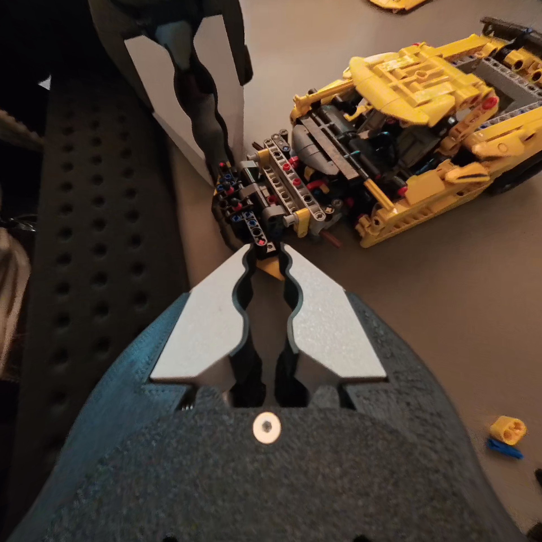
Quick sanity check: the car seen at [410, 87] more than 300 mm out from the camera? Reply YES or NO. NO
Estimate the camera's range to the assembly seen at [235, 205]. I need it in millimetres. roughly 153 mm
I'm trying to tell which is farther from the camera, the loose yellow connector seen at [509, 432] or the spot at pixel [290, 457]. the loose yellow connector seen at [509, 432]
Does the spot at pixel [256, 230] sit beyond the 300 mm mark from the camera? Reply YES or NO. NO
